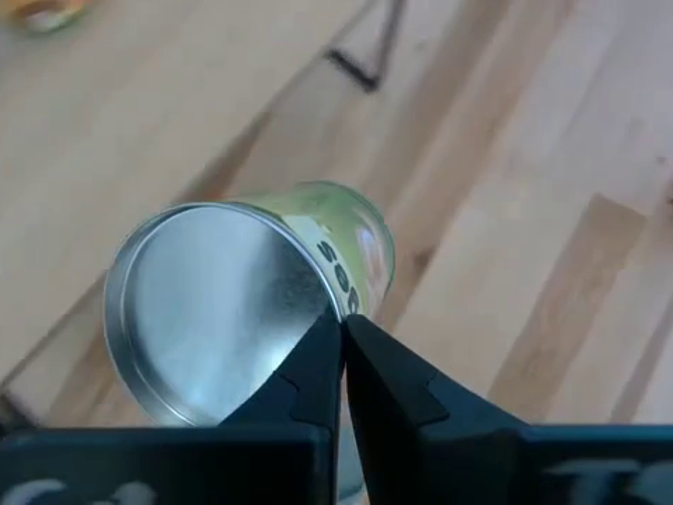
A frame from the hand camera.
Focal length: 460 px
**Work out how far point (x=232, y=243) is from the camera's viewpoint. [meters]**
It's 0.117 m away.

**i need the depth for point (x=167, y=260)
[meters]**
It's 0.115 m away.

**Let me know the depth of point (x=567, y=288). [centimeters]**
Close to 38.5 cm.

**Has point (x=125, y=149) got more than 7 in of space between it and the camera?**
Yes

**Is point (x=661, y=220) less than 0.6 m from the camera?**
Yes

